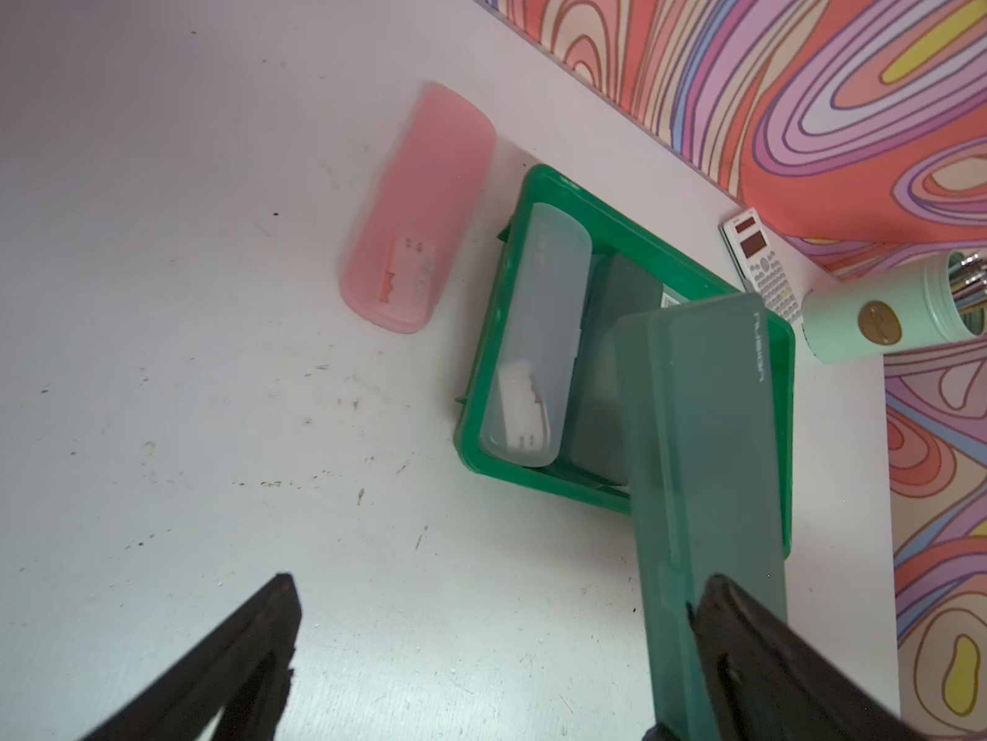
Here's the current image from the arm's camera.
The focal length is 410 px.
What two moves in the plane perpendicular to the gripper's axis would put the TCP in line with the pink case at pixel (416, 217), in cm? 6.5 centimeters left, 3.5 centimeters up
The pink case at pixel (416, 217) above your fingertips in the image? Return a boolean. true
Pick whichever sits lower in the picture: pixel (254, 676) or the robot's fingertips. pixel (254, 676)
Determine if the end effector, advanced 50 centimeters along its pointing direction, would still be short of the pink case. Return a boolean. false
